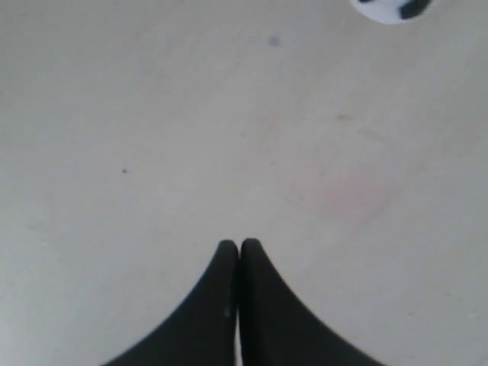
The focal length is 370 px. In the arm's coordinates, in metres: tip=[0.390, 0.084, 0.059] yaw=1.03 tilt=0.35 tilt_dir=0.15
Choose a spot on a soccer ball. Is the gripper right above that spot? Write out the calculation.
Soccer ball: at (386, 11)
Spot straight below the gripper: (208, 151)
Offset right in the image ≈ 0.057 m
Offset up in the image ≈ 0.066 m
Image right, in the arm's axes = (cos(yaw), sin(yaw)) = (cos(1.03), sin(1.03)) = (0.515, 0.857)
Image up, in the arm's axes = (-sin(yaw), cos(yaw)) = (-0.857, 0.515)
Move = offset right × image right + offset up × image up = 0.057 × (0.515, 0.857) + 0.066 × (-0.857, 0.515) = (-0.027, 0.083) m
Goal = tip + move = (0.390, 0.084) + (-0.027, 0.083) = (0.363, 0.167) m
Length of the move = √((-0.027)² + 0.083²) = 0.087 m
Lined up (within 0.02 m)? 0.087 ≥ 0.02, so no
